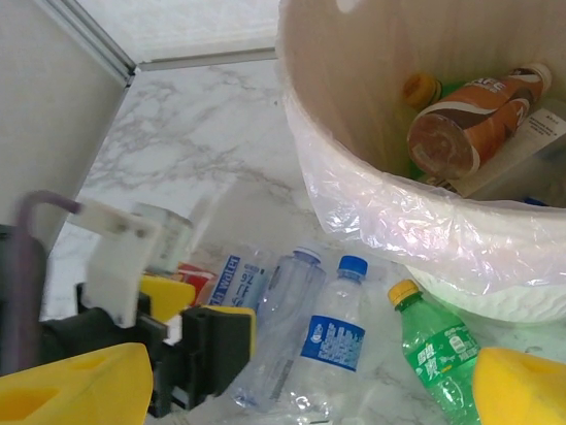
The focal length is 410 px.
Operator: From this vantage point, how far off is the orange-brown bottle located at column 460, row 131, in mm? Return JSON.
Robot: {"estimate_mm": 282}
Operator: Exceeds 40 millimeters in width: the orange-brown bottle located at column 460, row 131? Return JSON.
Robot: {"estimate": true}
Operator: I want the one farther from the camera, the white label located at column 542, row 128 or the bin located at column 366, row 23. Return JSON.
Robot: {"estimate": "white label"}
